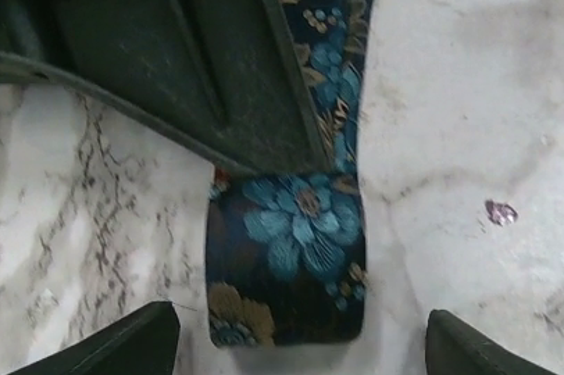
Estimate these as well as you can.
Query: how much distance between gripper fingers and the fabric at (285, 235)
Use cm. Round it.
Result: Something like 4 cm.
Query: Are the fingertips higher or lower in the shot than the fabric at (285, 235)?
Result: In the shot, the fingertips appear lower than the fabric at (285, 235).
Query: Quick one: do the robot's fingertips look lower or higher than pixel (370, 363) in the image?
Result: The robot's fingertips are higher in the image.
